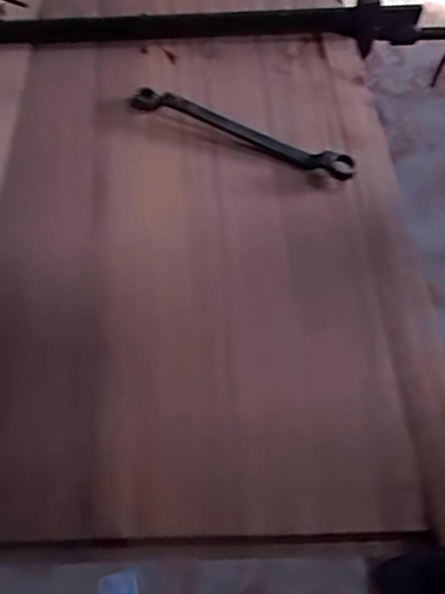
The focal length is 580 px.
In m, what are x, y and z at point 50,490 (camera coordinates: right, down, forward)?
(-0.099, 0.107, 0.353)

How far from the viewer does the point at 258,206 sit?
0.445 metres

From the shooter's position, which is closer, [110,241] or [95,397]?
[95,397]

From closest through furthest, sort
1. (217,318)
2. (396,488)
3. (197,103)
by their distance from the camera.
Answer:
1. (396,488)
2. (217,318)
3. (197,103)

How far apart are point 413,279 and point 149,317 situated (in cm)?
19.1

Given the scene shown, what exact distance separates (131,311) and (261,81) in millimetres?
238

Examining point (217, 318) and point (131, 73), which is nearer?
point (217, 318)

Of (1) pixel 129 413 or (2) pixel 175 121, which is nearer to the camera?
(1) pixel 129 413

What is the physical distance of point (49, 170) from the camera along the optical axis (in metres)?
0.449

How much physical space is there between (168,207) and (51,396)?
160mm

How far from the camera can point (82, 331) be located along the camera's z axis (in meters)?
0.411

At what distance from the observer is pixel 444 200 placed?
1331mm

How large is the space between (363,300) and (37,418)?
0.233m

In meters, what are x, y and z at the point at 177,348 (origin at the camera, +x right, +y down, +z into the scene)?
(-0.032, 0.033, 0.418)

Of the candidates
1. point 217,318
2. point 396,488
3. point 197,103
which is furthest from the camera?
point 197,103

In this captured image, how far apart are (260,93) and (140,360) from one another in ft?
0.820

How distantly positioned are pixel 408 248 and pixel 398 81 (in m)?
1.138

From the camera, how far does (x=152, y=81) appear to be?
494mm

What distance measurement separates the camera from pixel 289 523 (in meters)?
0.355

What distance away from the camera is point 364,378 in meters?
0.405

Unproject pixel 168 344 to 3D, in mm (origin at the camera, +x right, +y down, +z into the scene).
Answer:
(-38, 31, 419)

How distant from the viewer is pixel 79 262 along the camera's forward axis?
42.7 cm

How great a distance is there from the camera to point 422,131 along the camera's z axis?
142.9 centimetres
